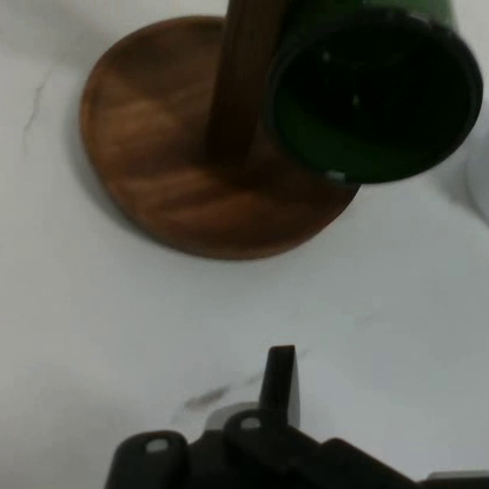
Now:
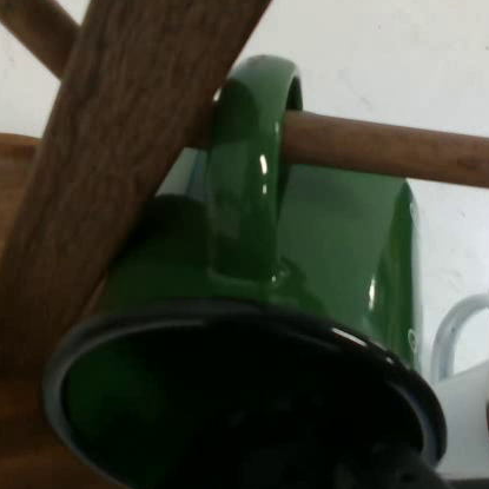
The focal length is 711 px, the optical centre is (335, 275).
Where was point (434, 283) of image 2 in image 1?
[488, 60]
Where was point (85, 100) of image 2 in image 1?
out of view
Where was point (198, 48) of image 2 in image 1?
out of view
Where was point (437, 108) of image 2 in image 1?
out of view
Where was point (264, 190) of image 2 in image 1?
out of view
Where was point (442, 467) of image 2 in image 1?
out of view
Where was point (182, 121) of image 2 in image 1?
out of view
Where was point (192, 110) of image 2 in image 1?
out of view
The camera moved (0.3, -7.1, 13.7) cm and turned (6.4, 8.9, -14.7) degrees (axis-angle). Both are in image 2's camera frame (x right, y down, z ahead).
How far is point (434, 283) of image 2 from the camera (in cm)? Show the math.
Match in image 1: (488, 60)
Lens distortion: small
With the camera's turn undone = (488, 60) rotated by (-6.4, -8.9, 14.7) degrees = (411, 177)
Disparity in y = 177 − 283 = -106 px
Pixels from centre = 177 − 275 = -98 px
Depth = (focal length × move down − pixels from centre × move ahead) / disparity = (711 × (-7.1) − (-98) × 13.7) / (-106) = (-5048.1 − (-1342.6)) / (-106) = -3705.5 / (-106) = 35.0 cm
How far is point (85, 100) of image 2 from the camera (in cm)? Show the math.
Match in image 1: out of view, so can't triangulate
Depth by eye ≈ 12.1 cm
